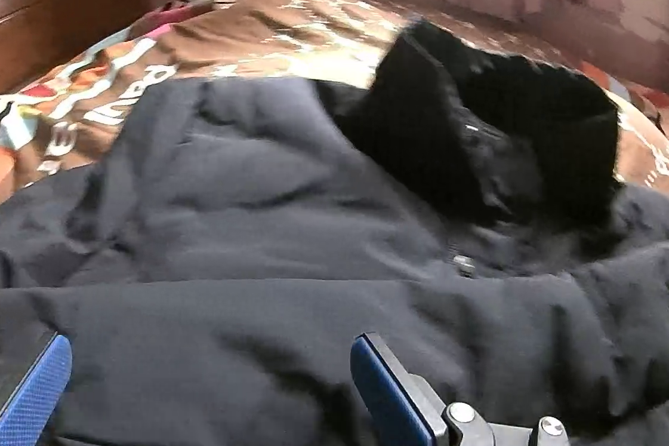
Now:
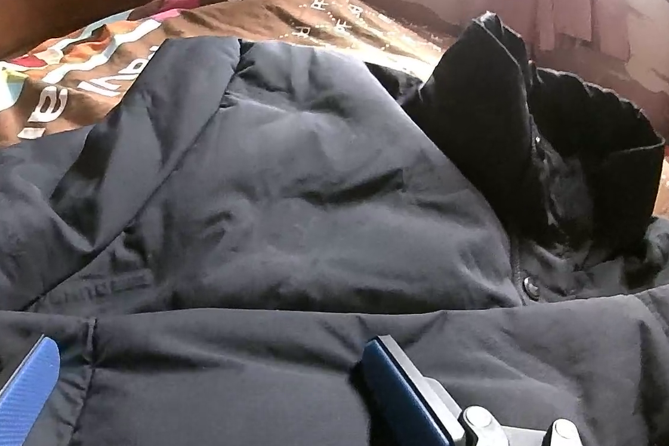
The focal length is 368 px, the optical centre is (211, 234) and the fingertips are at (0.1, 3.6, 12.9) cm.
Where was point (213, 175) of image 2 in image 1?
[173, 199]
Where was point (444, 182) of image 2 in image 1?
[361, 183]
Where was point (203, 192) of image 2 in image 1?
[167, 211]
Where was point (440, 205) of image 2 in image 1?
[355, 203]
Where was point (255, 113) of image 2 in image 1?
[207, 145]
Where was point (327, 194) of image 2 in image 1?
[257, 205]
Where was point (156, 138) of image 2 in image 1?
[133, 174]
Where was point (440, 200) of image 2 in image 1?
[354, 199]
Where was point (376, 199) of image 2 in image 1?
[296, 205]
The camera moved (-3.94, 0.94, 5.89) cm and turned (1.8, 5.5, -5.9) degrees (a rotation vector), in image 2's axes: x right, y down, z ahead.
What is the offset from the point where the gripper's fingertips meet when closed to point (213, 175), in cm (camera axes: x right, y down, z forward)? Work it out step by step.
Same point in image 1: (173, 199)
Lens distortion: small
Corrected for the turn = (173, 199) rotated by (-1.8, -5.5, 5.9) degrees = (140, 205)
Disparity in x = 140 - 213 = -73 px
Pixels from centre = 140 - 211 = -71 px
Depth = (focal length · move right - pixels from centre · move ahead) / disparity = (368 · (-3.94) - (-71) · 5.89) / (-73) = (-1449.92 - (-418.19)) / (-73) = -1031.73 / (-73) = 14.1 cm
Right of the camera = (x - centre x) · depth / focal length = (213 - 211) · 14.1 / 368 = 0.1 cm
Down from the camera = (y - centre y) · depth / focal length = (175 - 234) · 14.1 / 368 = -2.3 cm
From the fingertips = (right, down, depth) - fingertips = (0.1, -2.3, 14.1) - (0.1, 3.6, 12.9) = (0.0, -5.9, 1.2) cm
Between the fingers? no
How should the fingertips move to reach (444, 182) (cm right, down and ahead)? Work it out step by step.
Same point in image 1: (361, 183)
Lens distortion: too large to triangulate
Depth ≈ 14.7 cm
Right of the camera ≈ 11.0 cm
Down from the camera ≈ -2.5 cm
From the fingertips = (right, down, depth) - fingertips = (11.0, -2.5, 14.7) - (0.1, 3.6, 12.9) = (10.9, -6.1, 1.8) cm
Between the fingers? no
